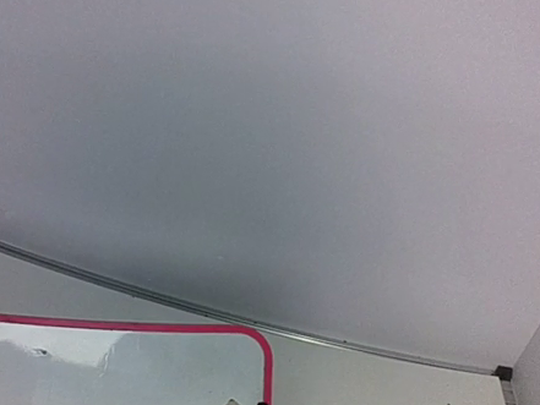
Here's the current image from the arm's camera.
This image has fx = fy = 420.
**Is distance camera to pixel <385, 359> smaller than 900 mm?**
Yes.

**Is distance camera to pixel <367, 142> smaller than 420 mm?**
No.

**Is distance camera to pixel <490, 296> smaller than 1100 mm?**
Yes.

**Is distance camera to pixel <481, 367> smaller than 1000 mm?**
Yes.

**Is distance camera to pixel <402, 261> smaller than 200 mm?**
No.

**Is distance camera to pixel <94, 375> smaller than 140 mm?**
No.

